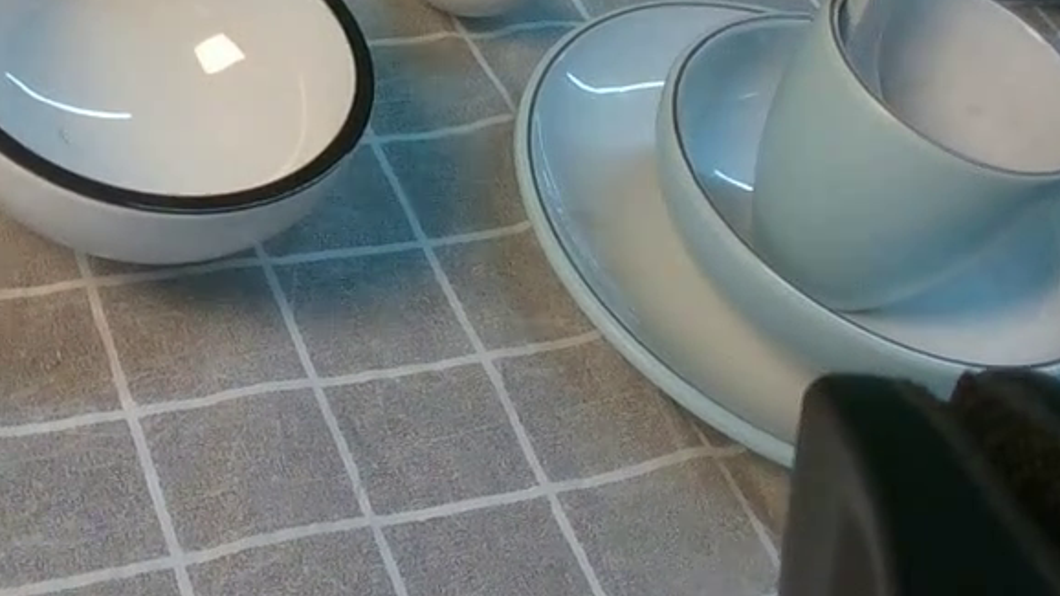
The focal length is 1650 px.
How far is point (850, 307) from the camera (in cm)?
45.9
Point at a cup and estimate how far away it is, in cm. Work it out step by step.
Position in the image: (906, 169)
Opposite edges: (788, 64), (1008, 225)
Size in the image = sqrt((1008 - 788)^2 + (225 - 64)^2) = 273 px
Real size ≈ 6.6 cm
Distance from the camera = focal length * real size / size in the image = 1650 * 6.6 / 273 = 39.9 cm
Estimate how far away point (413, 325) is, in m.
0.437
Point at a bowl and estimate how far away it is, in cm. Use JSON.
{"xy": [147, 59], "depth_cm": 44.5}
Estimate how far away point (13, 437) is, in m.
0.382
